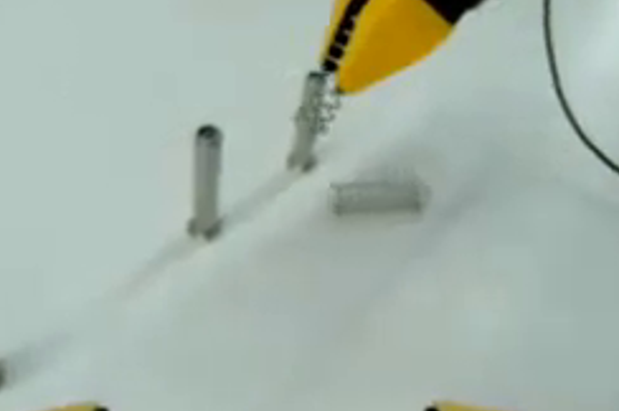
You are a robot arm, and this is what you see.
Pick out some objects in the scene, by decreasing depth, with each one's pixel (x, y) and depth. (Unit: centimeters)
metal rod: [308, 117]; 28.6 cm
metal rod: [209, 143]; 22.3 cm

